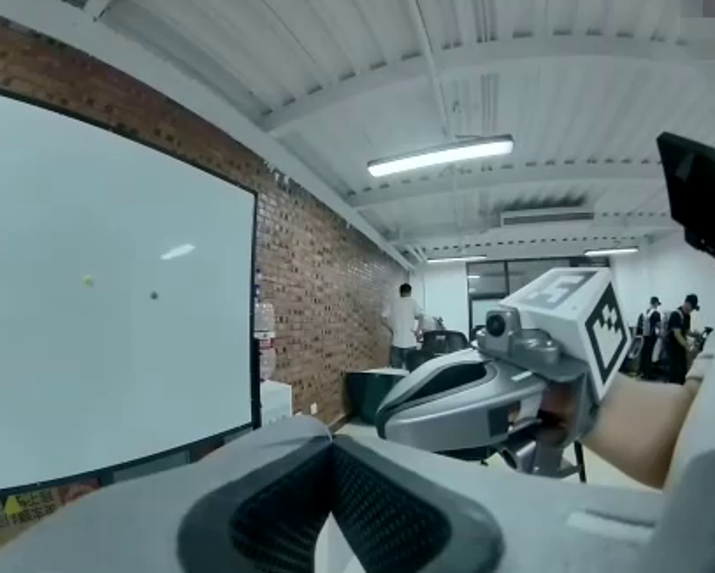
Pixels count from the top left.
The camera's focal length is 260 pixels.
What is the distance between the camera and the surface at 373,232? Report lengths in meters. 4.180 m
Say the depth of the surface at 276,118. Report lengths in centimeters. 196.2 cm
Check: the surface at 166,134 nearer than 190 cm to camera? Yep
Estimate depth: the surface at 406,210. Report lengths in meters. 4.056 m
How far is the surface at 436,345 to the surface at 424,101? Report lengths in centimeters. 192.6 cm
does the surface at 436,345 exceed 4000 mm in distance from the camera Nope
